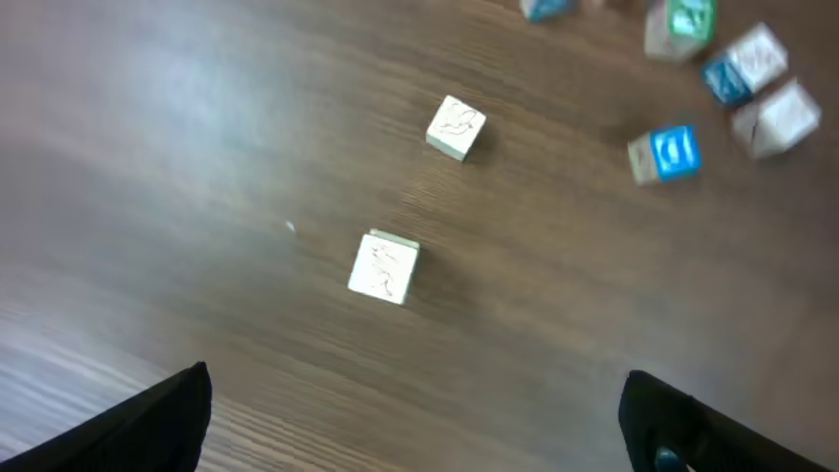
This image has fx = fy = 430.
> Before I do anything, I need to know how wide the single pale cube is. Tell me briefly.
0.033 m or so.
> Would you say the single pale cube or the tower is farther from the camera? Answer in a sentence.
The single pale cube, it's more distant.
